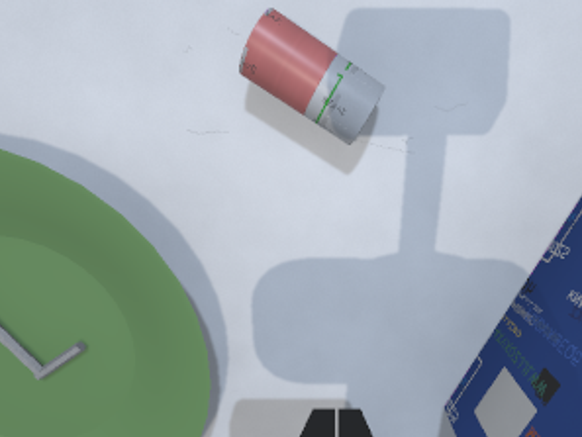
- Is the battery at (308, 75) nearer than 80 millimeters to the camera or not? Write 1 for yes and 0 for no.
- 0
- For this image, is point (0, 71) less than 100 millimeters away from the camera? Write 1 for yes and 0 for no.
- 0
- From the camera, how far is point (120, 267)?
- 193 millimeters.
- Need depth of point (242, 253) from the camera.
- 198 millimeters.
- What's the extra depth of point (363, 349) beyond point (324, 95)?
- 45 millimeters.
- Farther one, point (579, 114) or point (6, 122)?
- Point (6, 122).
